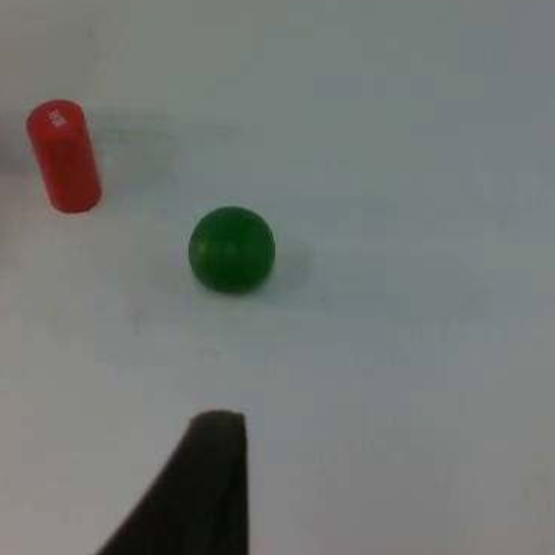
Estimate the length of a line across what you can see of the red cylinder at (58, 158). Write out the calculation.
Real size ~ 2.8 cm
Edges: (38, 163), (91, 150)
Size in the image = sqrt((91 - 38)**2 + (163 - 150)**2) = 55 px
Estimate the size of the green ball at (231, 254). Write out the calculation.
Real size ~ 4.3 cm
Edges: (231, 207), (231, 292)
Size in the image = 292 - 207 = 85 px
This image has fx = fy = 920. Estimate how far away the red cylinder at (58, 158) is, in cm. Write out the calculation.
Distance = focal length * real size / size in the image = 920 * 2.8 / 55 = 46.8 cm
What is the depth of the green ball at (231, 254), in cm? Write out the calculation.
Distance = focal length * real size / size in the image = 920 * 4.3 / 85 = 46.5 cm
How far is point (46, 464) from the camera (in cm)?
41.2
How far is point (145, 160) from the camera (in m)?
0.534
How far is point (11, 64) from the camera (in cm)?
58.4
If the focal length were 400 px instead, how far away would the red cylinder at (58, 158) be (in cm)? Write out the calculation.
Distance = focal length * real size / size in the image = 400 * 2.8 / 55 = 20.4 cm
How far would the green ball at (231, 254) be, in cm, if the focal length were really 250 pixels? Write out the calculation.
Distance = focal length * real size / size in the image = 250 * 4.3 / 85 = 12.6 cm
